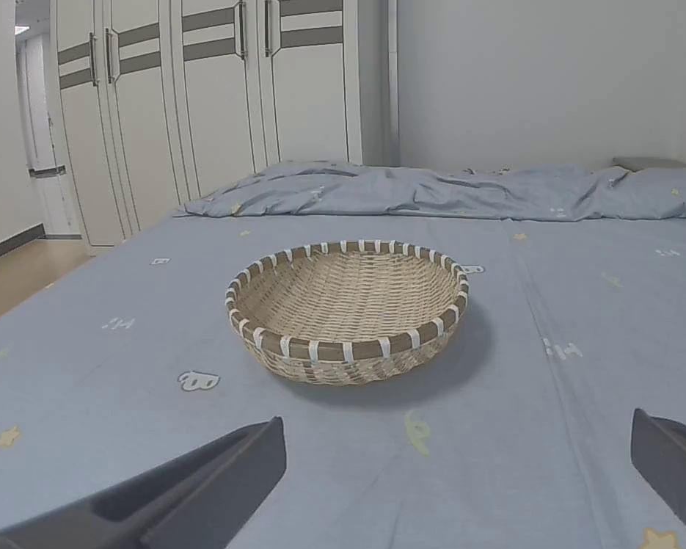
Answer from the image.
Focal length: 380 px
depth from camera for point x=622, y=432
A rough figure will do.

27 cm or so.

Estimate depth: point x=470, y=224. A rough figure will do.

Its depth is about 81 cm.

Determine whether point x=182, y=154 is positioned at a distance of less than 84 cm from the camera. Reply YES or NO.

NO

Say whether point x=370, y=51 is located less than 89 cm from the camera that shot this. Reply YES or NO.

NO

